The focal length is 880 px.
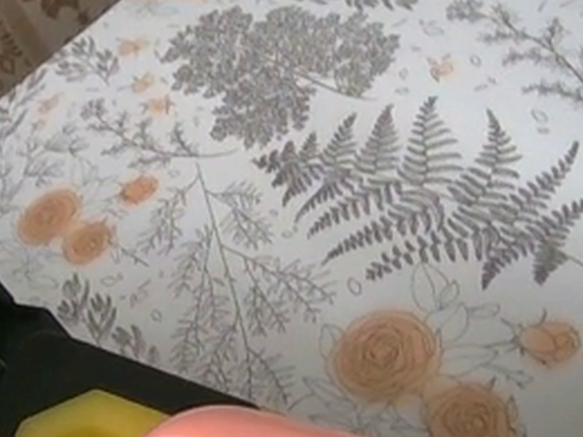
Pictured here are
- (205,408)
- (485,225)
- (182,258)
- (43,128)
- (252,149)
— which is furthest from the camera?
(43,128)

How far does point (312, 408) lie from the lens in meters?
0.334

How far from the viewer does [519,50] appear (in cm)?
42.8

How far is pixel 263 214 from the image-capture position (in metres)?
0.413

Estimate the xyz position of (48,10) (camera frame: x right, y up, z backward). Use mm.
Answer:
(-185, 160, -649)

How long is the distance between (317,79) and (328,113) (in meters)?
0.030

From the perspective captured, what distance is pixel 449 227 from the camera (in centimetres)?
37.1

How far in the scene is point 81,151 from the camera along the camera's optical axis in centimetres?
49.9

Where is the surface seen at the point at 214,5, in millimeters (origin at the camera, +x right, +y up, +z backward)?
(-49, 134, -552)

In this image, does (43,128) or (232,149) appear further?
(43,128)

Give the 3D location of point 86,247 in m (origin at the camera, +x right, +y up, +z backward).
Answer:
(-0.105, -0.015, -0.440)

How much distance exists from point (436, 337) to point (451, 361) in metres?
0.013

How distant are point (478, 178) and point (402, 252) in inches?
1.84

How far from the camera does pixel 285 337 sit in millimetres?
361

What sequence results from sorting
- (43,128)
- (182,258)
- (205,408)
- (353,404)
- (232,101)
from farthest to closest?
(43,128), (232,101), (182,258), (353,404), (205,408)

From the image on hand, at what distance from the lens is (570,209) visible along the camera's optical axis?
0.358m

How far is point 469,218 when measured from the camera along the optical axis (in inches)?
14.58

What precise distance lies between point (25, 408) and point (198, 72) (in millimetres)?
406

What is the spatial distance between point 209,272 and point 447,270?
106 millimetres

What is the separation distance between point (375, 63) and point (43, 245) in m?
0.196

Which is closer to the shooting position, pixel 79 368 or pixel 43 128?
pixel 79 368

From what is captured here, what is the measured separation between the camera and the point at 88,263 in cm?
43.1

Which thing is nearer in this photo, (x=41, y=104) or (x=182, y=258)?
(x=182, y=258)
